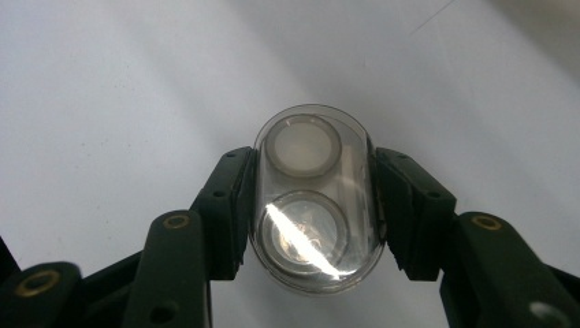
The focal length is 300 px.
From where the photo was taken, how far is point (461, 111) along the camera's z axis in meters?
0.139

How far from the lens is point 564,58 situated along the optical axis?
0.143m

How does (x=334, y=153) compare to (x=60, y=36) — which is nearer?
(x=334, y=153)

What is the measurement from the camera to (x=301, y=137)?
0.285 ft

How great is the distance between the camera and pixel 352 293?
12.5cm

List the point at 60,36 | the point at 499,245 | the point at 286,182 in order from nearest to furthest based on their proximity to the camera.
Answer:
the point at 499,245 → the point at 286,182 → the point at 60,36

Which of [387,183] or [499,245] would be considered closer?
[499,245]

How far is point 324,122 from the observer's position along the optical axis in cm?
8.9

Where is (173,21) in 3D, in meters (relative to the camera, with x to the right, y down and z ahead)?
(-0.060, -0.073, 0.151)

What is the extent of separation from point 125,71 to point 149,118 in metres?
0.028

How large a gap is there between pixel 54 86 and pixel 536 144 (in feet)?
0.759

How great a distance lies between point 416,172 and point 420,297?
0.238ft

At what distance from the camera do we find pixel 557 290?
49mm

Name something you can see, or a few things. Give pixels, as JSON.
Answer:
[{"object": "clear oval case", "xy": [315, 198]}]

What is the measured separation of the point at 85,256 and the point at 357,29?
0.165 metres

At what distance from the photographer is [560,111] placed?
13.8cm

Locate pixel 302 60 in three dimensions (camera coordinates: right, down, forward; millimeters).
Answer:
(7, -51, 146)

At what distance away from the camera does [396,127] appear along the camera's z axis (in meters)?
0.138
